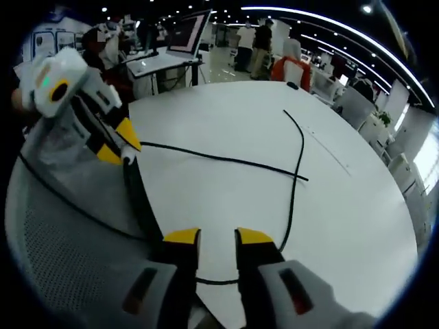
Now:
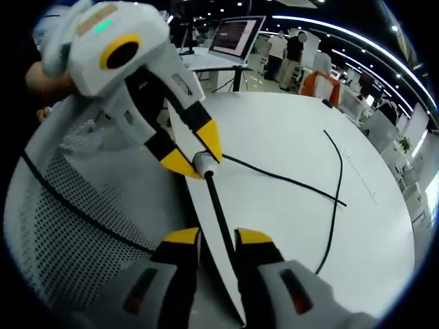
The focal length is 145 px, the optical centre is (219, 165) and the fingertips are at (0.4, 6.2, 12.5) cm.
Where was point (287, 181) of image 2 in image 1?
[237, 163]
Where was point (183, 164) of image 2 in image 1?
[112, 155]
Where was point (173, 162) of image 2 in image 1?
[105, 154]
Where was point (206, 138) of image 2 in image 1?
[124, 133]
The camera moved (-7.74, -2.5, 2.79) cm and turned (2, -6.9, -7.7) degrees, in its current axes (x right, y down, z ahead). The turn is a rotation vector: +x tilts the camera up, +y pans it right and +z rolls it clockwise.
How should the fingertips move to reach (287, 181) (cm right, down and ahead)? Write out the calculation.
In image 1: (237, 163)
Lens distortion: too large to triangulate
Depth by eye: about 30.8 cm
Right of the camera: about 15.7 cm
Down from the camera: about 3.8 cm
Offset = (right, down, depth) - fingertips = (15.7, 3.8, 30.8) - (0.4, 6.2, 12.5) = (15.3, -2.4, 18.3) cm
Would closing now pinch that exact spot? no
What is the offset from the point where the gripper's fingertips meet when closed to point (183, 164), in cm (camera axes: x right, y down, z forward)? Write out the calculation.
In image 1: (112, 155)
Lens distortion: too large to triangulate
Depth by eye: about 13.5 cm
Right of the camera = (x - centre x) * depth / focal length = (183 - 219) * 13.5 / 145 = -3.4 cm
Down from the camera = (y - centre y) * depth / focal length = (164 - 165) * 13.5 / 145 = -0.1 cm
Offset = (right, down, depth) - fingertips = (-3.4, -0.1, 13.5) - (0.4, 6.2, 12.5) = (-3.8, -6.3, 1.0) cm
Would closing now pinch that exact spot? no
